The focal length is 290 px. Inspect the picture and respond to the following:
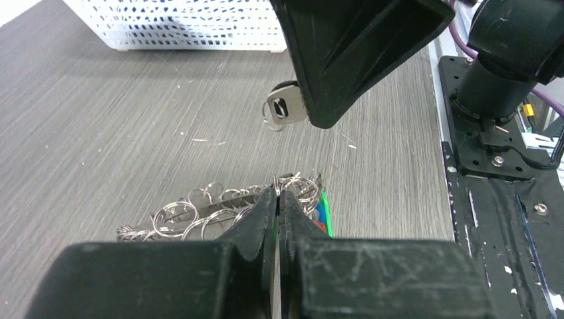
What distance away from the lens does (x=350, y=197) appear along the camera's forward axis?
27.7cm

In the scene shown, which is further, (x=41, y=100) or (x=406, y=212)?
(x=41, y=100)

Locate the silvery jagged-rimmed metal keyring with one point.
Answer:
(195, 212)

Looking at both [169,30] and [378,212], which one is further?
[169,30]

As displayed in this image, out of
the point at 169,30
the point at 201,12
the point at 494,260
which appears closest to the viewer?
the point at 494,260

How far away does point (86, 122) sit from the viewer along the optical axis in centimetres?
34.5

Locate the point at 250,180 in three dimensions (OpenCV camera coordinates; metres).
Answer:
(-0.032, 0.019, 0.291)

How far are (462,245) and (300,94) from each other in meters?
0.207

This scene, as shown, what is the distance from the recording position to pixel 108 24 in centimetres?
38.6

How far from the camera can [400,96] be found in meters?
0.361

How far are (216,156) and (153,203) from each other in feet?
0.257

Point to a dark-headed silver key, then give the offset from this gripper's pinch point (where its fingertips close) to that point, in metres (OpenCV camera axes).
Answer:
(286, 109), offset (0.005, -0.045, 0.004)

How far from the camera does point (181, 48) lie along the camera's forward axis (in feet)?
1.381

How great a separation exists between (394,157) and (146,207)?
0.839 ft

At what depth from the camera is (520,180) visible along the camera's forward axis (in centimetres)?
27.9

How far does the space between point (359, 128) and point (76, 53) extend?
43.6 cm

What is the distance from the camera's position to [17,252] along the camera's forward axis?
0.820 feet

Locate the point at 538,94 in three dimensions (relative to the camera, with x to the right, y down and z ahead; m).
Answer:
(0.318, -0.083, 0.352)

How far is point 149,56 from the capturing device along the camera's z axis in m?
0.424
